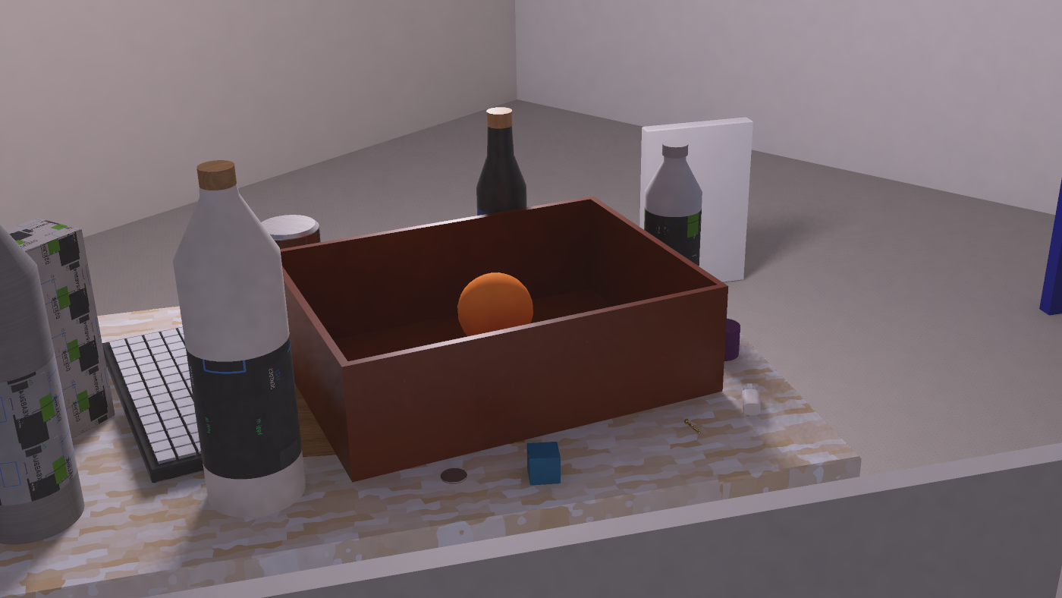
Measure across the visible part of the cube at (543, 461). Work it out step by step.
Physical size ~ 3.7 cm
Endpoints: (542, 443), (545, 484)
Size in the image = sqrt((545 - 542)**2 + (484 - 443)**2) = 41 px
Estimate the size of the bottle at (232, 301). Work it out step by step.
Physical size ~ 31.7 cm
Endpoints: (212, 161), (264, 515)
Size in the image = sqrt((264 - 212)**2 + (515 - 161)**2) = 358 px
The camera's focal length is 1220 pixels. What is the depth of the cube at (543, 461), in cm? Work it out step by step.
Depth = focal length * physical size / size in the image = 1220 * 3.7 / 41 = 110.1 cm
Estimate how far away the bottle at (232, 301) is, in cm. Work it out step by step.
Depth = focal length * physical size / size in the image = 1220 * 31.7 / 358 = 108.0 cm
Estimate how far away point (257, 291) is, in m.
1.003
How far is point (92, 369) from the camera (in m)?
1.213
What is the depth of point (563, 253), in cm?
147.9
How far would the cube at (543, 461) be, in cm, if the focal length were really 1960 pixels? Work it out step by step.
Depth = focal length * physical size / size in the image = 1960 * 3.7 / 41 = 176.9 cm
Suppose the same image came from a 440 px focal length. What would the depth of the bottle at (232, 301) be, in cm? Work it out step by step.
Depth = focal length * physical size / size in the image = 440 * 31.7 / 358 = 39.0 cm
